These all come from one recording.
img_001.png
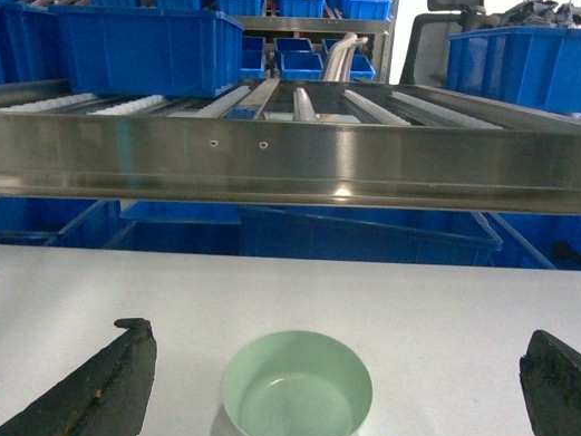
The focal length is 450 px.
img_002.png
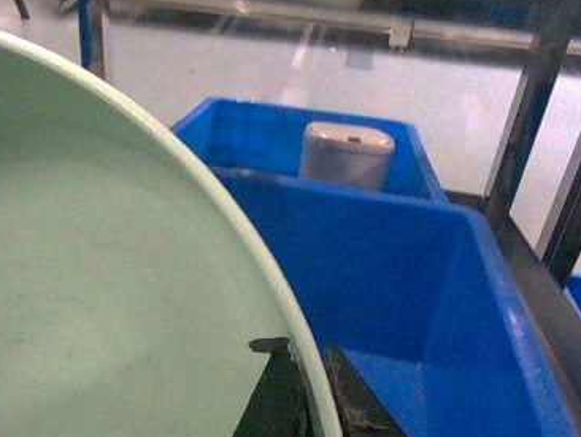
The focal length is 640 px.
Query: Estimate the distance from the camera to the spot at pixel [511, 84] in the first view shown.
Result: 954 mm
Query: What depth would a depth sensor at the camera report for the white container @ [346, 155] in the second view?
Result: 888 mm
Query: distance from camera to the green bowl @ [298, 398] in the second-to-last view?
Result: 393 mm
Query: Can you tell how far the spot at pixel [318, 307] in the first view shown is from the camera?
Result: 504 mm
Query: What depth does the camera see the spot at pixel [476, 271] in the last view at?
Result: 504 mm
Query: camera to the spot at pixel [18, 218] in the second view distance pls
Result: 113 mm
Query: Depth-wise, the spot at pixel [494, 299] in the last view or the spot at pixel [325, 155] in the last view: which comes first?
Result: The spot at pixel [494, 299] in the last view
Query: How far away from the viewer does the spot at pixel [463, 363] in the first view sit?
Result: 432 mm
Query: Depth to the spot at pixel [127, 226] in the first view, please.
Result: 1206 mm
